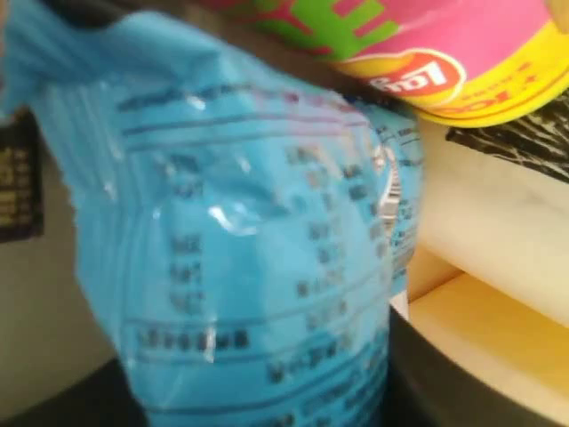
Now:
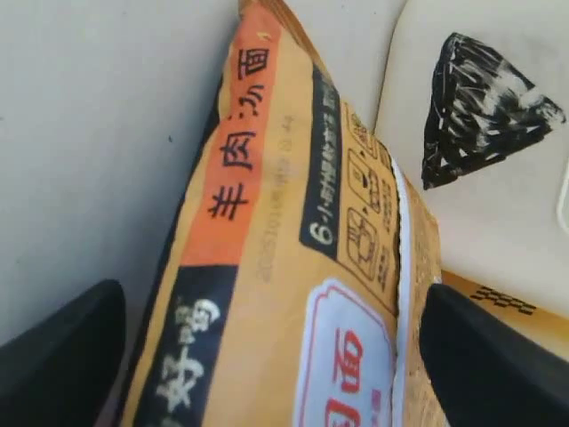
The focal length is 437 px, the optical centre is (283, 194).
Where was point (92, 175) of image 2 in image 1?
out of view
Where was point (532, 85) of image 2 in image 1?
out of view
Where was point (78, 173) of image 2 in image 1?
out of view
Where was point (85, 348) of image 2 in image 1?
on the gripper
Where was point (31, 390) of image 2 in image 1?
on the gripper
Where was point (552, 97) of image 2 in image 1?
out of view
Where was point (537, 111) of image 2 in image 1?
out of view
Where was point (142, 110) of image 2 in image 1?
out of view
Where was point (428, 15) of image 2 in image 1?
out of view
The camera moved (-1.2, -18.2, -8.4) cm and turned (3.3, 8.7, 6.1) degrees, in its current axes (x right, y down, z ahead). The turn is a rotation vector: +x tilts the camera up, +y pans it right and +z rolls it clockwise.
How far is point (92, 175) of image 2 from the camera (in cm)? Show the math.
Same point in image 1: out of view, so can't triangulate
Depth by eye ≈ 11.7 cm
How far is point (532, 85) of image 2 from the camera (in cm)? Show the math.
Same point in image 1: out of view, so can't triangulate
Depth by eye ≈ 18.9 cm
